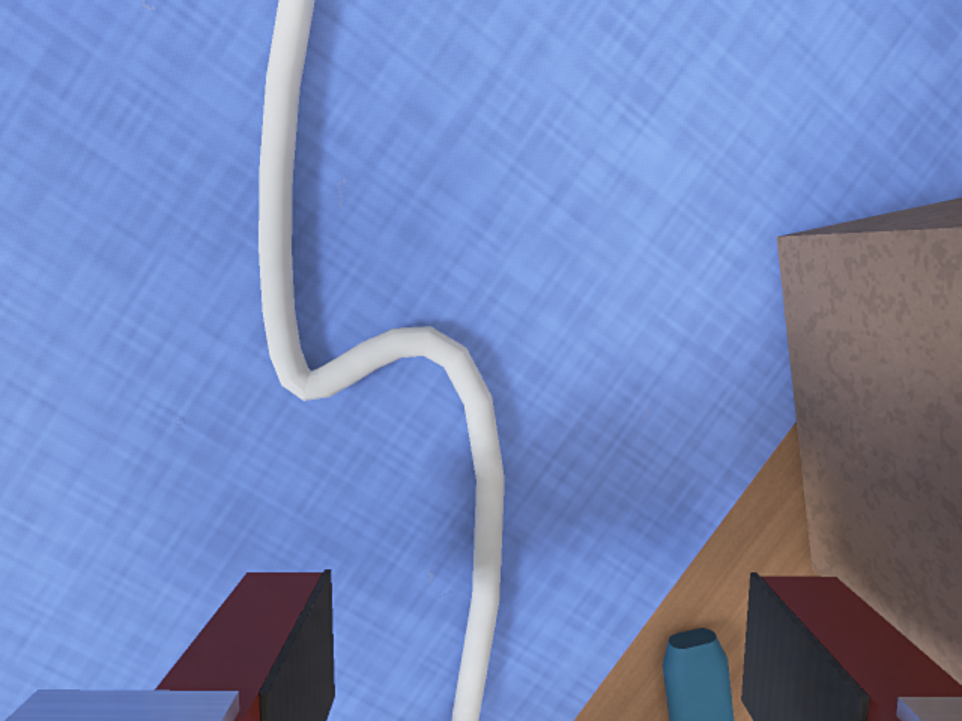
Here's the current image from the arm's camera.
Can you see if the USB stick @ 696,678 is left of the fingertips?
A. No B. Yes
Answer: A
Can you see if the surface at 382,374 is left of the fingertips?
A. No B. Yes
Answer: B
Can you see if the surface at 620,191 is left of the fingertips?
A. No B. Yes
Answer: A
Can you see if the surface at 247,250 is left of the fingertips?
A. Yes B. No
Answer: A
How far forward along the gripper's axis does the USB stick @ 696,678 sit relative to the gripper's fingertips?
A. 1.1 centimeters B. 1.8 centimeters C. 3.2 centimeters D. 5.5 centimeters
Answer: C
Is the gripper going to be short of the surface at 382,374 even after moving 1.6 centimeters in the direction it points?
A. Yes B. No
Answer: A
